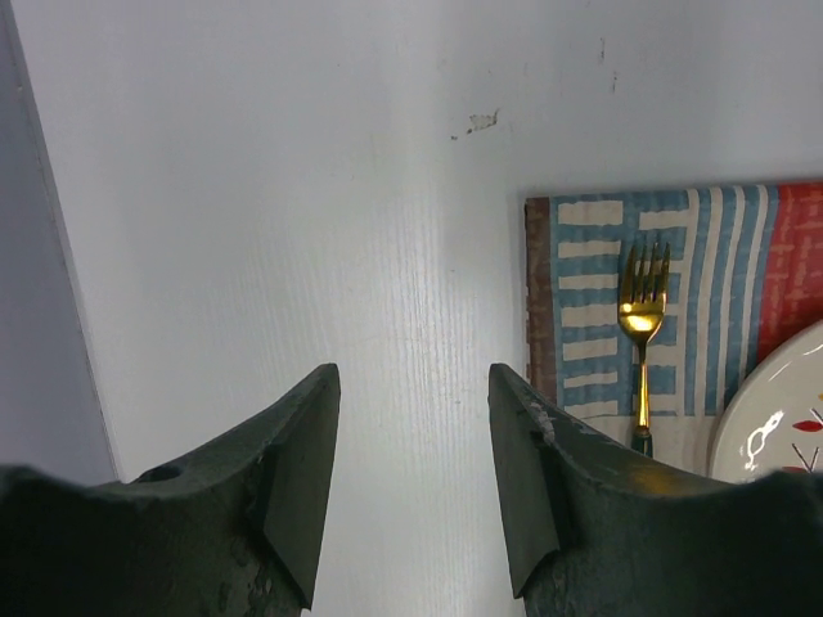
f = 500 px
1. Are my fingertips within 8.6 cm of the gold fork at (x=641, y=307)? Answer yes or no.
No.
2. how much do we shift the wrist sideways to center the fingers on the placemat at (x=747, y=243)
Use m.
Right: 0.169 m.
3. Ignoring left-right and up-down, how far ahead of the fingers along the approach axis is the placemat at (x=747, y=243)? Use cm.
About 10.3 cm.
